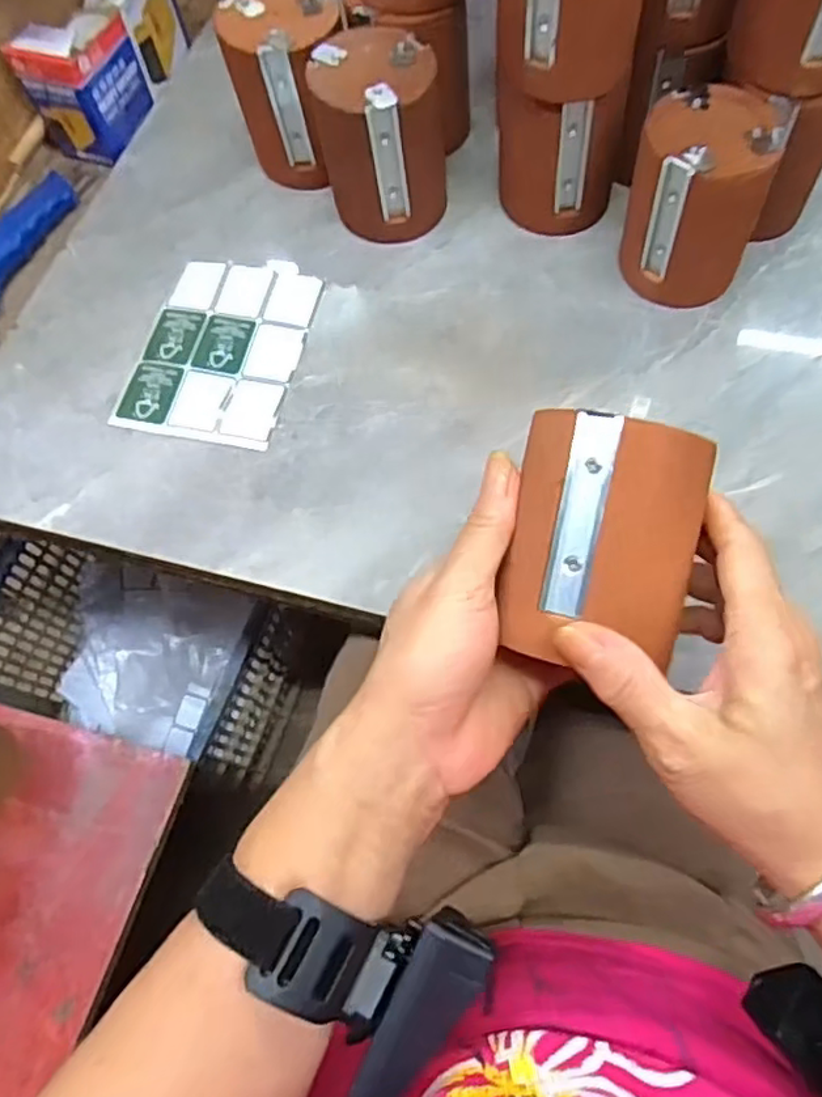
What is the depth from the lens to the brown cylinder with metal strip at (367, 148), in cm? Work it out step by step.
Opposite edges: (366, 25), (387, 244)
Real size across the line of sight ≈ 14.4 cm
Apparent size = √((387 - 366)² + (244 - 25)²) = 220 px
Focal length ≈ 740 px
Depth = focal length × real size / apparent size = 740 × 14.4 / 220 = 48.4 cm
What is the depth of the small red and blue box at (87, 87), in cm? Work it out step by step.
Opposite edges: (30, 27), (112, 165)
Real size across the line of sight ≈ 11.7 cm
Apparent size = √((112 - 30)² + (165 - 27)²) = 161 px
Depth = focal length × real size / apparent size = 740 × 11.7 / 161 = 53.8 cm
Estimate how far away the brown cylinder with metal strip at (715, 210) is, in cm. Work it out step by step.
Opposite edges: (732, 85), (660, 305)
Real size across the line of sight ≈ 14.4 cm
Apparent size = √((732 - 660)² + (305 - 85)²) = 231 px
Depth = focal length × real size / apparent size = 740 × 14.4 / 231 = 46.1 cm
